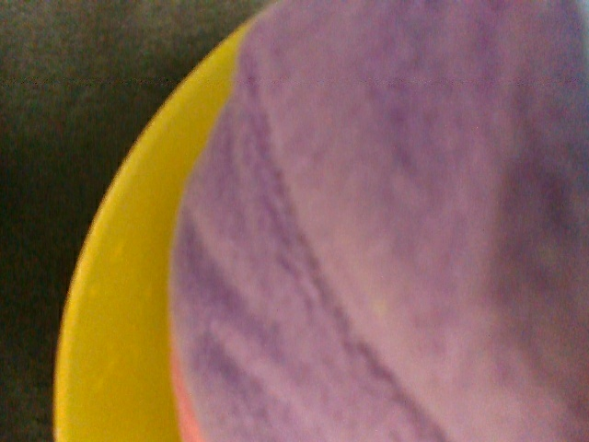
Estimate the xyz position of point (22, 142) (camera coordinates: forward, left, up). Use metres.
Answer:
(0.117, 0.056, 0.016)

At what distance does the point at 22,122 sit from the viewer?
11.7 centimetres

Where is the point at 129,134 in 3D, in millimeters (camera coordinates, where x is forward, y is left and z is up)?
(117, 35, 18)

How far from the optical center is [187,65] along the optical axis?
116 mm

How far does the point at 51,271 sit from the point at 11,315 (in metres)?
0.01

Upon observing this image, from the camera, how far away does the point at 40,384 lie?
0.12 m

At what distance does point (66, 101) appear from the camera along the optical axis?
0.383 ft

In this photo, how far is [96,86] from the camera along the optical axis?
117 millimetres

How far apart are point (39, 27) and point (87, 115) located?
0.02 meters

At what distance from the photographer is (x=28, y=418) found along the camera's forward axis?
11.7cm

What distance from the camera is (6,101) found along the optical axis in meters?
0.12

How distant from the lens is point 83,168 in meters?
0.12

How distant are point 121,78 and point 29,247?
0.04m

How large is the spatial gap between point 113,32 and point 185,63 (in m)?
0.02

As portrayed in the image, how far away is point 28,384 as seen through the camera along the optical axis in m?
0.12

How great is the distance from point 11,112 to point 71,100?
0.50 inches

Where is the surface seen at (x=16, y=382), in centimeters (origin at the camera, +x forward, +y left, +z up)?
(11.7, 5.8, -3.3)
